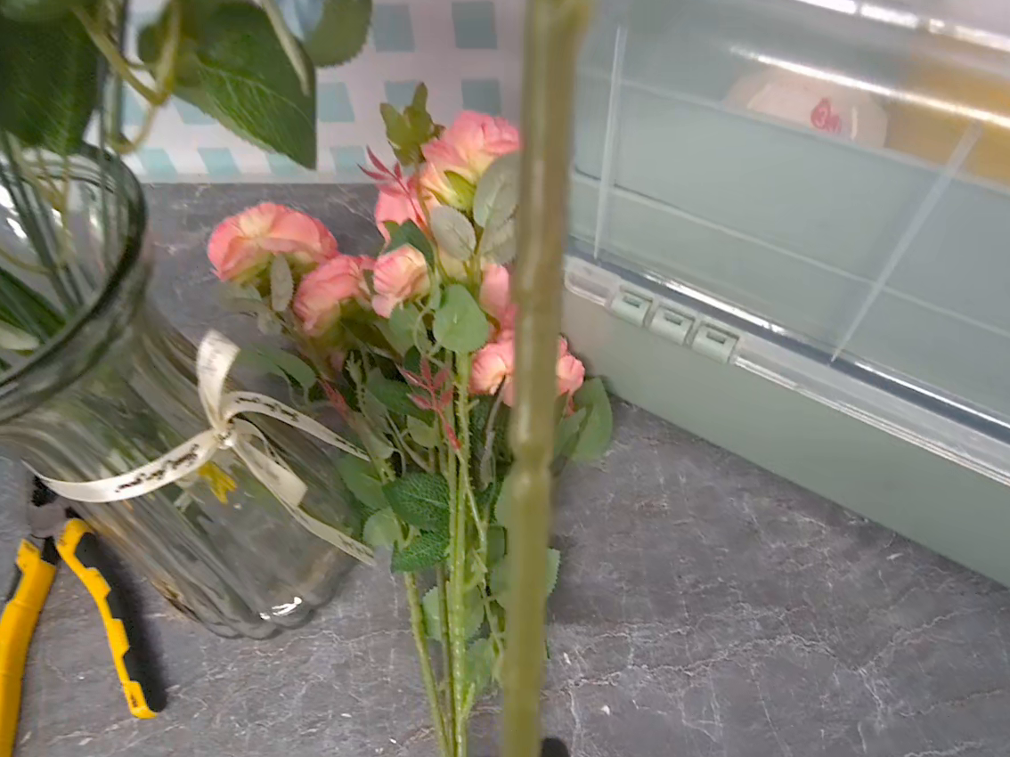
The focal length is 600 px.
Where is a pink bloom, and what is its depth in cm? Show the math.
Pixel: (265, 231)
Endpoints: (209, 255), (322, 225)
Size in pixels = sqrt((322 - 209)**2 + (255 - 225)**2) = 117 px
Actual size ~ 6.9 cm
Depth = focal length * actual size / size in pixels = 600 * 6.9 / 117 = 35.4 cm
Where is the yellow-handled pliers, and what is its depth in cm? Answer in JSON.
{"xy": [64, 539], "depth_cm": 34.6}
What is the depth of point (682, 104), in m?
0.219
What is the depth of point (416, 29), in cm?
43.9
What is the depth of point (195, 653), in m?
0.331
